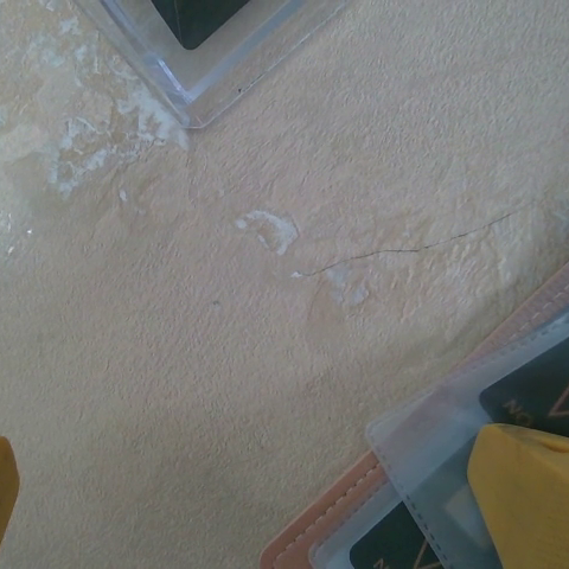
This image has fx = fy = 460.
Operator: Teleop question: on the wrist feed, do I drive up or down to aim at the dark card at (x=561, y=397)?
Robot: up
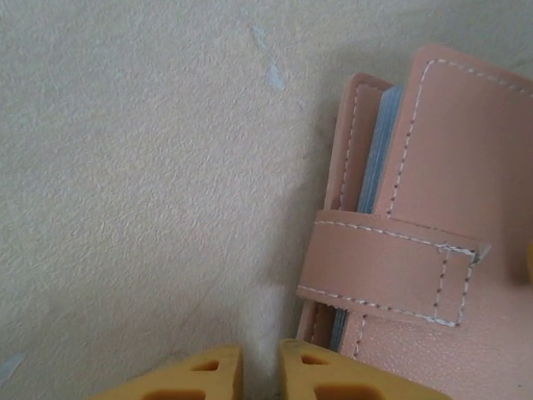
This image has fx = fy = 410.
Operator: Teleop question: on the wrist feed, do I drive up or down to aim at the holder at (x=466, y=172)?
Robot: up
